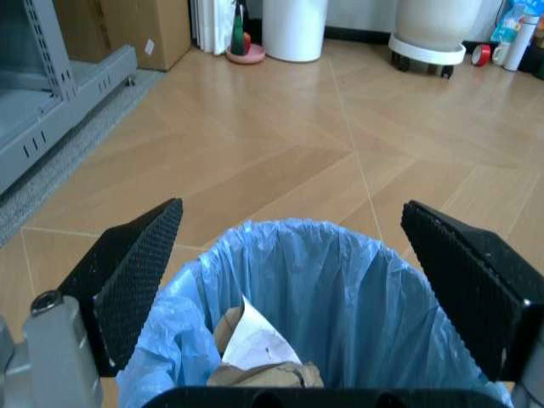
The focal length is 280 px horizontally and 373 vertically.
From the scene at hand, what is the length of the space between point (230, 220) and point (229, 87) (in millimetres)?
698

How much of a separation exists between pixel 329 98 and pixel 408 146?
38.0cm

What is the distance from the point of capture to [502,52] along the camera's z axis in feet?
5.56

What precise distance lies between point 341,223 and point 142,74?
3.472ft

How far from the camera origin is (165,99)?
1089 mm

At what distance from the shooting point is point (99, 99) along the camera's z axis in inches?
37.36

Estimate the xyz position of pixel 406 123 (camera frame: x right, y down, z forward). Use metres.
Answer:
(0.527, -0.239, 1.065)

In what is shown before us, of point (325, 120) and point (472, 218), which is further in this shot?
point (325, 120)

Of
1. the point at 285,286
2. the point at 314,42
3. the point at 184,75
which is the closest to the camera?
the point at 285,286

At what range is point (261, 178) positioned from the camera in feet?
2.54

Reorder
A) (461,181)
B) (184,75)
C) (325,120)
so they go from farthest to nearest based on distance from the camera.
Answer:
1. (184,75)
2. (325,120)
3. (461,181)

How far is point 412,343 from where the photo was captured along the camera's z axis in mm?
232

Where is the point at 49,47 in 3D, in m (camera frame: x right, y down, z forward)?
(-0.591, -0.319, 0.735)

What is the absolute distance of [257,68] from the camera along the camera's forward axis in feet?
4.57

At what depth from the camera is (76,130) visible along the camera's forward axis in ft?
2.88

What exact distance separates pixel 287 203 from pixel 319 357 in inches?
16.25

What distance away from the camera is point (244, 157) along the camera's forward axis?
0.84 m

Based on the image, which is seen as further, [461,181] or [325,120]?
[325,120]

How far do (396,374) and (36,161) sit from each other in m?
0.94

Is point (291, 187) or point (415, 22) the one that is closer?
point (291, 187)

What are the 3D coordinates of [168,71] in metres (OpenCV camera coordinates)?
(-0.476, -0.472, 1.291)

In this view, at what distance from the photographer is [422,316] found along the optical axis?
22.4 cm

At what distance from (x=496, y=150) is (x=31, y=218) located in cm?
139.1
